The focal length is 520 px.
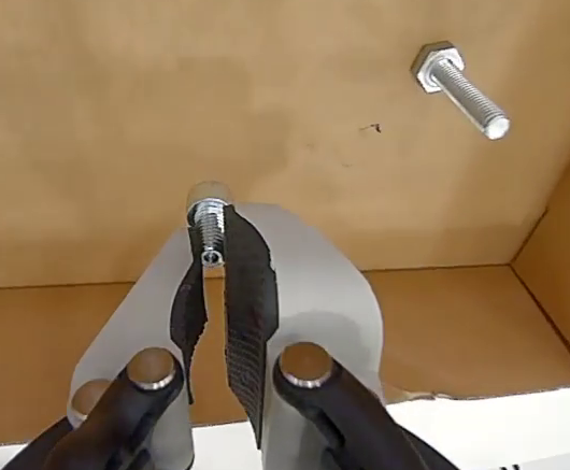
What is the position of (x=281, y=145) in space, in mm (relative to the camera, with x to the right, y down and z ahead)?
(-3, -29, 171)

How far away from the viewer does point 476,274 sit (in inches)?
9.18

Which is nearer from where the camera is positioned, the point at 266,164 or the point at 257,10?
the point at 257,10

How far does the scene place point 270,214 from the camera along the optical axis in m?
0.118

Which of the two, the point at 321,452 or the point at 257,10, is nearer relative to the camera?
the point at 321,452

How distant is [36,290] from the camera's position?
0.191 m

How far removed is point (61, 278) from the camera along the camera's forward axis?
0.191 metres

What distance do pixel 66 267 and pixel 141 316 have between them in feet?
0.340

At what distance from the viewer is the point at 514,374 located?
7.68 inches

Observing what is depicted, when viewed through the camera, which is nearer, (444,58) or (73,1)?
(73,1)

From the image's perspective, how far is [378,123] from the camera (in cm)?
17.3

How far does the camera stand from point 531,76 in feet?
0.567

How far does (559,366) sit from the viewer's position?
0.201 metres

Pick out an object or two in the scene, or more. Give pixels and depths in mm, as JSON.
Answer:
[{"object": "small silver bolt", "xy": [210, 211], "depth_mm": 122}]

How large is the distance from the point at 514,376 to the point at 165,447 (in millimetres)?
153

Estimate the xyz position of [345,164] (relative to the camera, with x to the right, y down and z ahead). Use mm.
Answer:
(19, -25, 183)

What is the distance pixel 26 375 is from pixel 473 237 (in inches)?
7.09

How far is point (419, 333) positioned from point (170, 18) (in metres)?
0.143
